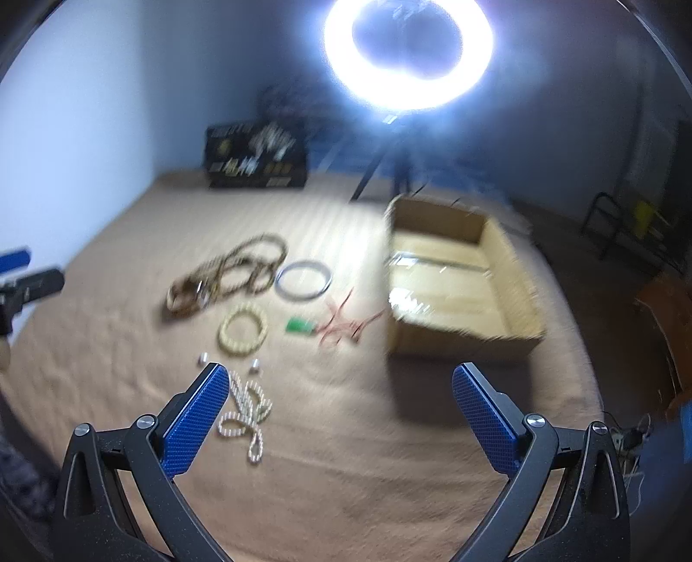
lens-to-surface at x=479, y=180 distance (inches) = 29.0
the surface at x=365, y=513 depth estimate (inches) = 6.0
the surface at x=312, y=445 camera range (inches) = 7.7
closer: the surface at x=309, y=365 or the surface at x=440, y=429 = surface at x=440, y=429
